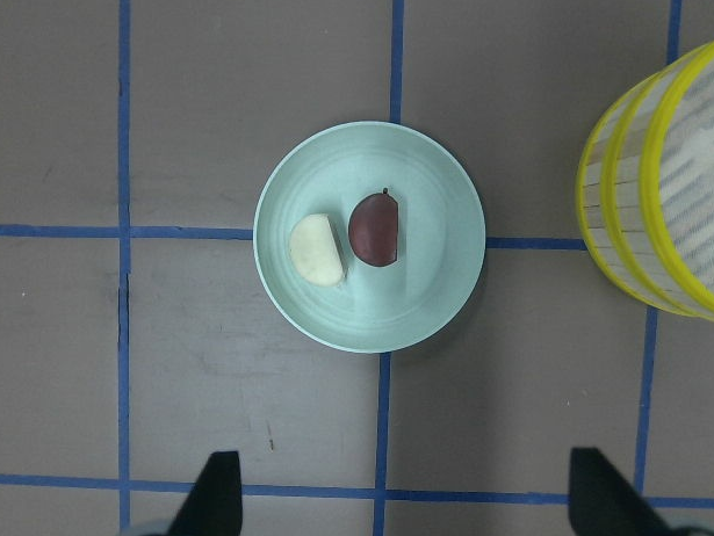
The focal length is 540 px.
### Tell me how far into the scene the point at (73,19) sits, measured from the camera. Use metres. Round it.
About 0.48 m.

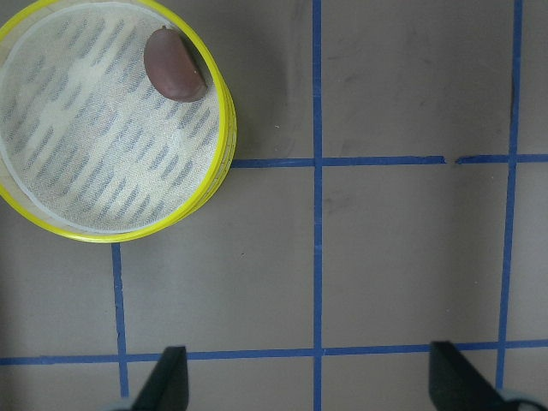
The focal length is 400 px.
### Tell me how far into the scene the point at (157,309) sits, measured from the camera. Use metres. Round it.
About 0.49 m.

